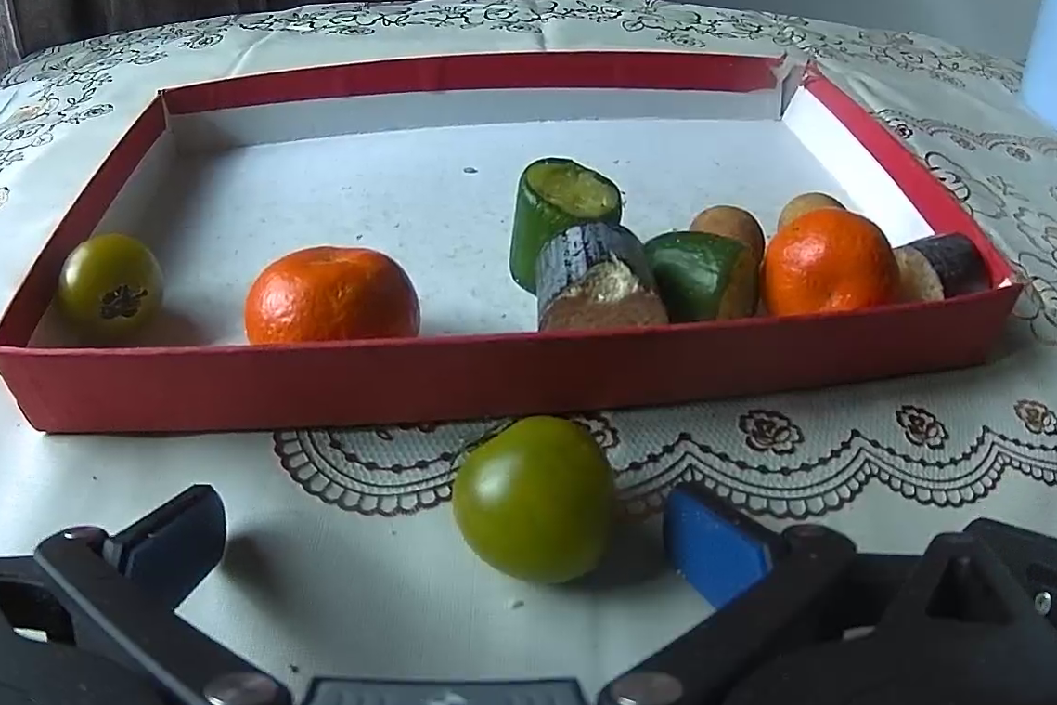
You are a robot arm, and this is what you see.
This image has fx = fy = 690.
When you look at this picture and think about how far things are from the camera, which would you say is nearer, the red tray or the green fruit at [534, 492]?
green fruit
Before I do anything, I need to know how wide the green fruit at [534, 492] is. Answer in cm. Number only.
3
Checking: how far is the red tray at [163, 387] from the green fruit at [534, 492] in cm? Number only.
9
